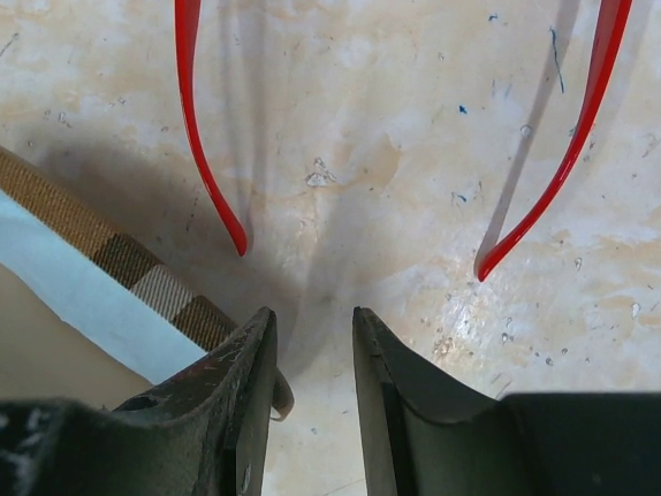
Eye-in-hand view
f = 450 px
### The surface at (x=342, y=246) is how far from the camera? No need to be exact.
188 mm.

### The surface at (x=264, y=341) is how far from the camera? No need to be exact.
116 mm.

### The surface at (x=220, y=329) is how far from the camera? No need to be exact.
149 mm.

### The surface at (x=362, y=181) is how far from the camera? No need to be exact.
184 mm.

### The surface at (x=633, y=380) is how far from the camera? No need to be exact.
184 mm.

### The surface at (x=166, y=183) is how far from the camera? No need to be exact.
192 mm.

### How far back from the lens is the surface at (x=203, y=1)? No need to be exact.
181 mm.

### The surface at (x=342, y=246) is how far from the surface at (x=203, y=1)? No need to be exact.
114 mm.

